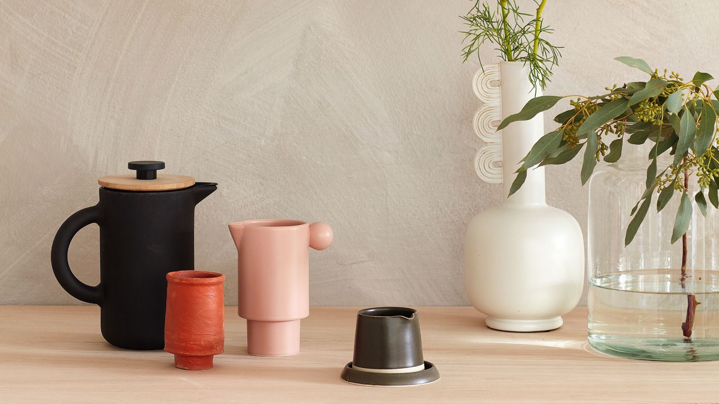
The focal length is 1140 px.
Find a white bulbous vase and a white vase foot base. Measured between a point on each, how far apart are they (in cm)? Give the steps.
White bulbous vase: at (522, 225), depth ≈ 135.7 cm
White vase foot base: at (524, 324), depth ≈ 137.4 cm
Difference in the image plane ≈ 12.0 cm
Depth difference = 137.4 - 135.7 = 1.7 cm
Total distance = sqrt(difference in the image plane^2 + depth difference^2) = sqrt(12.0^2 + 1.7^2) = 12.1 cm
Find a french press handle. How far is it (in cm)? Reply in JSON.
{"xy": [63, 255], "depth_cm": 128.5}
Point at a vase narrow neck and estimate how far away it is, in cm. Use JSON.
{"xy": [520, 135], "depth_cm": 137.8}
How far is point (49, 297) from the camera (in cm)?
154.3
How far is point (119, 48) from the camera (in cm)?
151.8
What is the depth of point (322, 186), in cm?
153.8
